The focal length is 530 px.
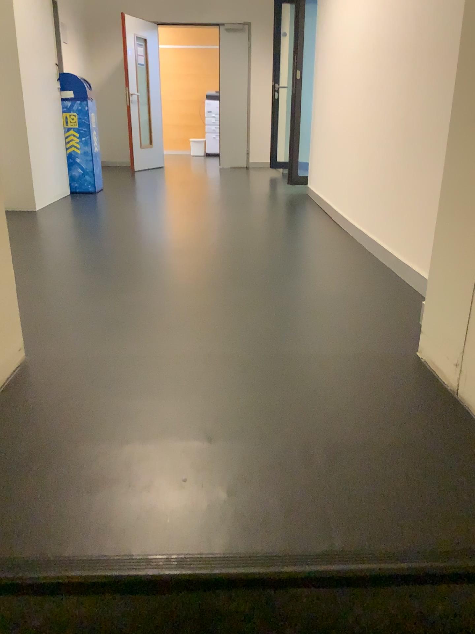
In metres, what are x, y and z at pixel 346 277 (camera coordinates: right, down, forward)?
(0.52, -0.15, 2.50)

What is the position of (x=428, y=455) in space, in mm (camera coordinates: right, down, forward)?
(420, 319, 1156)

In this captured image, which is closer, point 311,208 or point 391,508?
point 391,508

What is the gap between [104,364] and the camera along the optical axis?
159 centimetres

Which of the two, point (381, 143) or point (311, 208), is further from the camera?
point (311, 208)

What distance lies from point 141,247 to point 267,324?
1.36 meters

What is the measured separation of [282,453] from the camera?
1.17 m

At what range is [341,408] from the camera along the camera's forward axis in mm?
1352

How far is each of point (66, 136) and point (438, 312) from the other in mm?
4214

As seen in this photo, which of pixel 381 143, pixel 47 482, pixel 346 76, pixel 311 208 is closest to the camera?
pixel 47 482

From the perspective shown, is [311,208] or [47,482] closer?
[47,482]

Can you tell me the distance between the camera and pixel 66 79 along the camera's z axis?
189 inches

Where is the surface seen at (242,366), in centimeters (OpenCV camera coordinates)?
(2, 17, 158)

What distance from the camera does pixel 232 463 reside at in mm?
1133

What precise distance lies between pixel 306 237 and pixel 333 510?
8.17 feet

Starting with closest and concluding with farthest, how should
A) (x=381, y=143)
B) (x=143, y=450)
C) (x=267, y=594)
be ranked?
(x=267, y=594)
(x=143, y=450)
(x=381, y=143)

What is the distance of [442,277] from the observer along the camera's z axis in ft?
4.88

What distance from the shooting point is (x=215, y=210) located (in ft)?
13.9

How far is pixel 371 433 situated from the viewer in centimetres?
124

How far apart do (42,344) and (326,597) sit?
3.96 ft

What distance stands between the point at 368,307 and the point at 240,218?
2.02 m

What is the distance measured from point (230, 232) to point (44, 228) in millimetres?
1274

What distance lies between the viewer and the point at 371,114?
9.81ft
